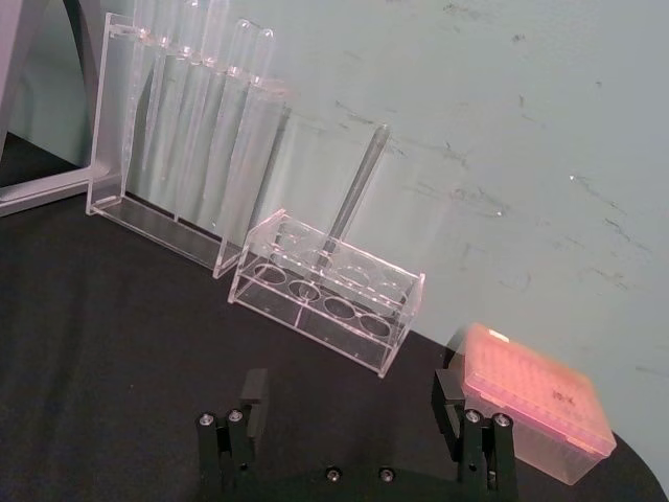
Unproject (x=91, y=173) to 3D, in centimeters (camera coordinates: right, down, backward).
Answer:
(-23.1, -7.5, -39.3)

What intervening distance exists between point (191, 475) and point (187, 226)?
0.28 meters

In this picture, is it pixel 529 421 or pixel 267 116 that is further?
pixel 267 116

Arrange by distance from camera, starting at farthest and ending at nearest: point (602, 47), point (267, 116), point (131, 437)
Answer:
point (267, 116) → point (602, 47) → point (131, 437)

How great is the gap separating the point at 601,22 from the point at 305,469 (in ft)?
1.23

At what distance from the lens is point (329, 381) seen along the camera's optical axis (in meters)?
0.33

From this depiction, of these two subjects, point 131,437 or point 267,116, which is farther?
point 267,116

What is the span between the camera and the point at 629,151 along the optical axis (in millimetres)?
323

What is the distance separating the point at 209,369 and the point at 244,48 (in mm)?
256

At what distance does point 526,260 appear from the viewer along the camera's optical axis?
1.239 feet

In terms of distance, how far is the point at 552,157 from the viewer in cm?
34.1

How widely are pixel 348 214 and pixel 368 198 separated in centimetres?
2.7

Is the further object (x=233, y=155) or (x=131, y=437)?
(x=233, y=155)

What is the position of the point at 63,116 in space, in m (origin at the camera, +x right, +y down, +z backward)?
(-0.313, -0.157, -0.476)

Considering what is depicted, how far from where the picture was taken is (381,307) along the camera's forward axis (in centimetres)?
41.8

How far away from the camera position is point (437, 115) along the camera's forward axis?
0.35 meters

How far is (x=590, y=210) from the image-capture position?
34.7 cm

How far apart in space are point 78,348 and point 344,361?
0.20 meters

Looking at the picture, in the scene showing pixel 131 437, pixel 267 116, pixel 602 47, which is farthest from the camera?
pixel 267 116

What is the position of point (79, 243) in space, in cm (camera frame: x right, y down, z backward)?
(-22.6, -0.7, -36.6)

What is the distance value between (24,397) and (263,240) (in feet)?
0.73

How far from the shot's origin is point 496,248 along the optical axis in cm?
38.2

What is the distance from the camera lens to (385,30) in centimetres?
34.4
